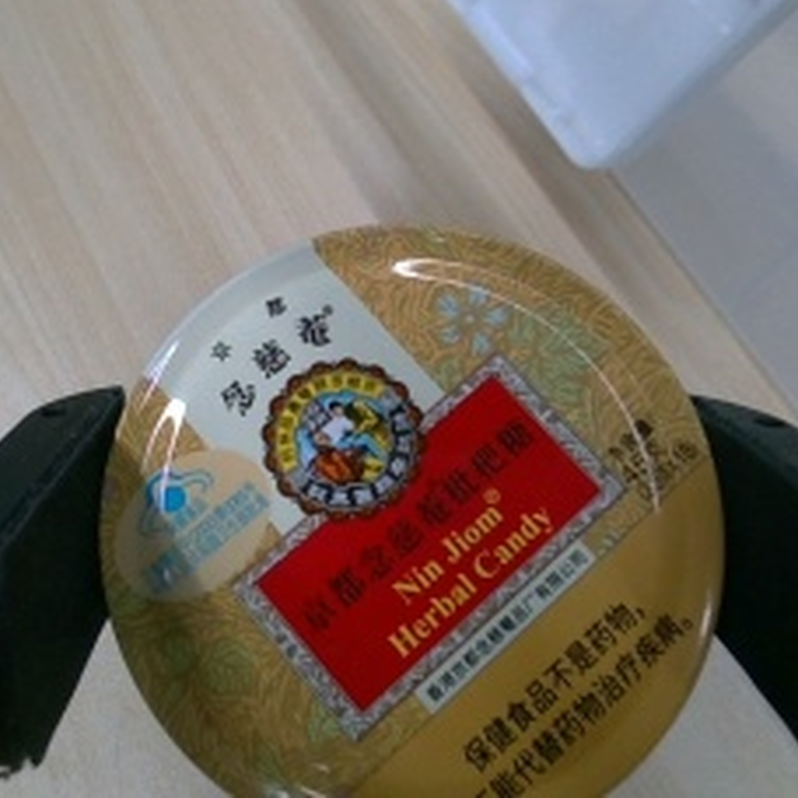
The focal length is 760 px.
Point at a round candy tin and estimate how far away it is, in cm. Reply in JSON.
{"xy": [411, 544], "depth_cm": 7.3}
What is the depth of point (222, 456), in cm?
7.5
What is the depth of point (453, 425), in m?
0.075
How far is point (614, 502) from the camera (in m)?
0.073
